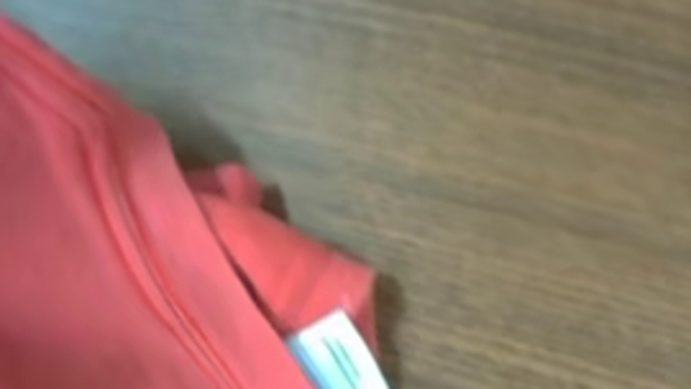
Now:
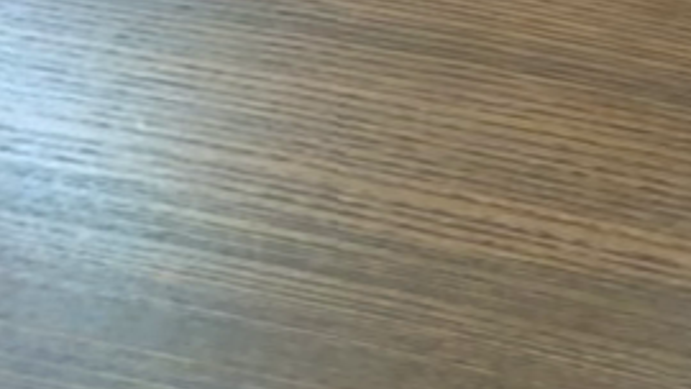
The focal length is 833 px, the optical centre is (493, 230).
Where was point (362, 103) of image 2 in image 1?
[415, 251]
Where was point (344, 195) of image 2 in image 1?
[391, 336]
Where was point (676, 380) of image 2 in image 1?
out of view
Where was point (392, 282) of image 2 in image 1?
out of view
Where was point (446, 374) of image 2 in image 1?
out of view
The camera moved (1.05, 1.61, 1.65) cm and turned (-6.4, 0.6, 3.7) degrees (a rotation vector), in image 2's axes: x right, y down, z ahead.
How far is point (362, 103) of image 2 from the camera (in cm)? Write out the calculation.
Same point in image 1: (415, 251)
Lens distortion: small
Without the rotation = (415, 251) rotated by (6.4, -0.6, -3.7) degrees = (404, 163)
Disparity in y = 163 − 103 = 60 px
Pixels from centre = 163 − 230 = -67 px
Depth = (focal length × move down − pixels from centre × move ahead) / disparity = (833 × 1.61 − (-67) × 1.65) / 60 = (1341.13 − (-110.55)) / 60 = 1451.68 / 60 = 24.2 cm
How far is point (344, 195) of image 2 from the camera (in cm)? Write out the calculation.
Same point in image 1: (391, 336)
Lens distortion: small
Without the rotation = (391, 336) rotated by (6.4, -0.6, -3.7) degrees = (387, 249)
Disparity in y = 249 − 195 = 54 px
Pixels from centre = 249 − 230 = 19 px
Depth = (focal length × move down − pixels from centre × move ahead) / disparity = (833 × 1.61 − 19 × 1.65) / 54 = (1341.13 − 31.35) / 54 = 1309.78 / 54 = 24.3 cm
